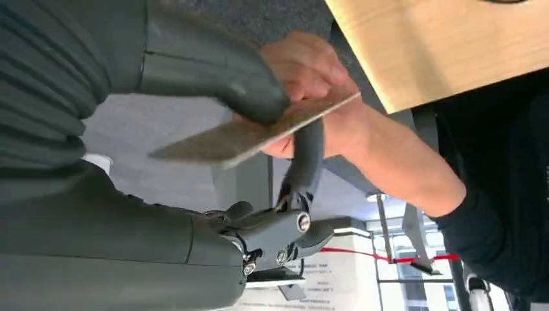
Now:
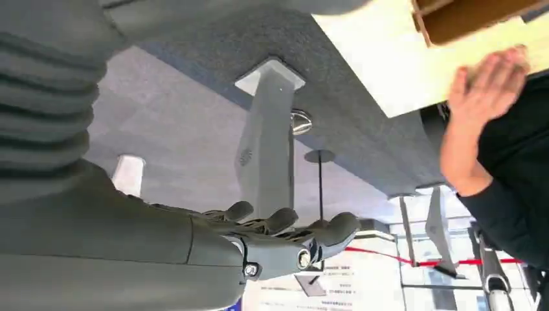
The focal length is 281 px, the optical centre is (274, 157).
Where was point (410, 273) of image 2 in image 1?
[385, 269]
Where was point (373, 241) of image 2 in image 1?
[350, 238]
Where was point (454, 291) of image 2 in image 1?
[425, 284]
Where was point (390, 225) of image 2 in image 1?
[367, 222]
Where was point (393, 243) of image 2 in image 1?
[369, 240]
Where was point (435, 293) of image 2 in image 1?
[407, 287]
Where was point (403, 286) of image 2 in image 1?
[378, 281]
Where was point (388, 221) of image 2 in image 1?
[365, 218]
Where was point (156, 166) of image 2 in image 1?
[122, 165]
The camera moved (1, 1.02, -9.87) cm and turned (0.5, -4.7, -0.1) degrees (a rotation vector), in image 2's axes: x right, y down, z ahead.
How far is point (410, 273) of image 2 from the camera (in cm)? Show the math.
In image 1: (385, 269)
Lens distortion: small
With the camera's turn undone = (385, 269) rotated by (-0.5, 4.7, 0.1) degrees = (413, 276)
Shift in x = 413 - 410 = 3 px, too small to triangulate
Depth ≈ 484.6 cm
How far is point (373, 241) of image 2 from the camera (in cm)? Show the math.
In image 1: (350, 238)
Lens distortion: small
With the camera's turn undone = (350, 238) rotated by (-0.5, 4.7, 0.1) degrees = (375, 243)
Shift in x = 375 - 373 = 2 px, too small to triangulate
Depth ≈ 472.0 cm
